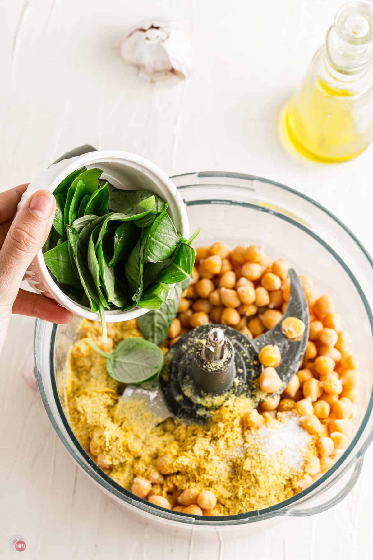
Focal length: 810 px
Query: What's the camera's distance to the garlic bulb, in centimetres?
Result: 62 centimetres.
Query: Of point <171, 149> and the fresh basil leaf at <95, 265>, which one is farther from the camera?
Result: Point <171, 149>.
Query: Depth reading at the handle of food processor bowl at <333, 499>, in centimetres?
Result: 50 centimetres.
